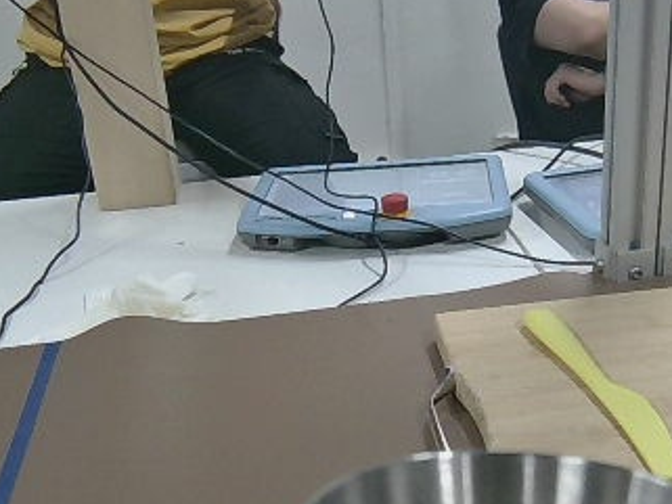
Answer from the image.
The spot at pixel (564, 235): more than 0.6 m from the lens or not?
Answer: yes
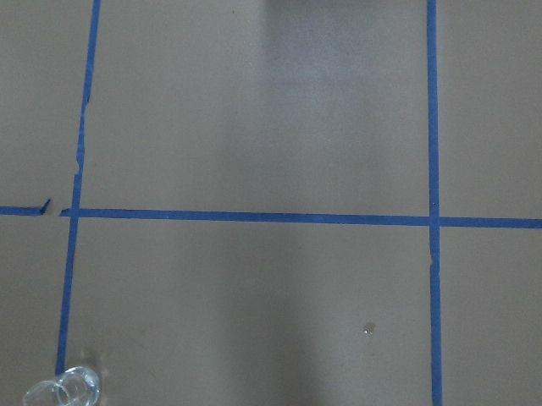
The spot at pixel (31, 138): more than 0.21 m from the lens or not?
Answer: yes
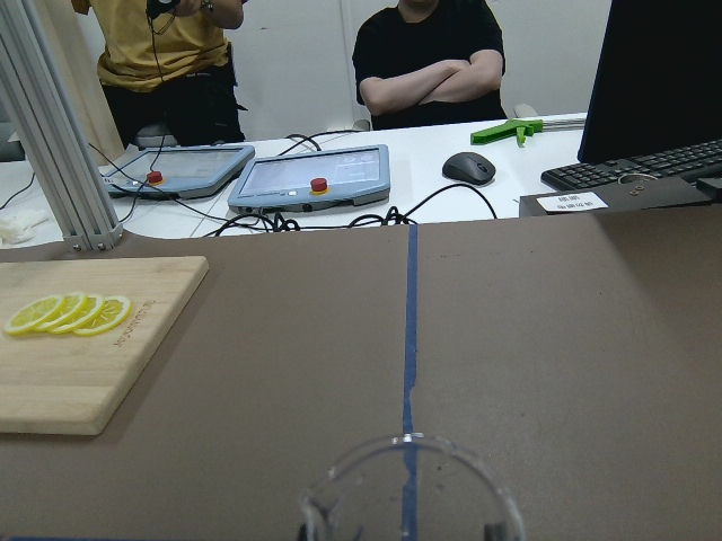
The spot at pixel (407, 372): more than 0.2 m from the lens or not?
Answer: yes
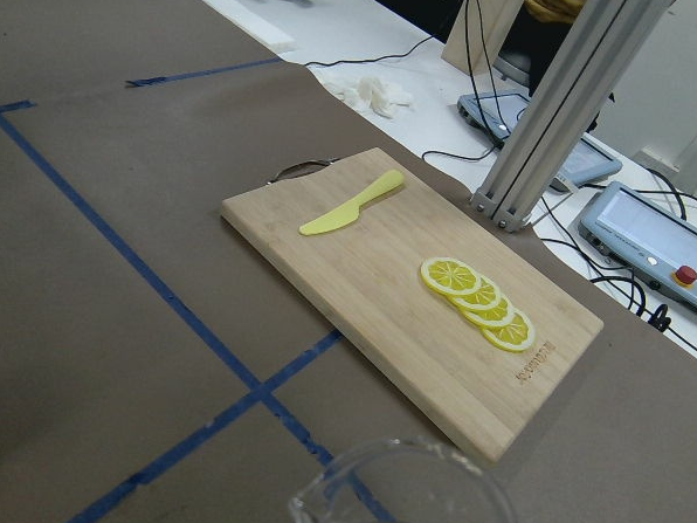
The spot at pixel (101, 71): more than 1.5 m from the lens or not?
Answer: no
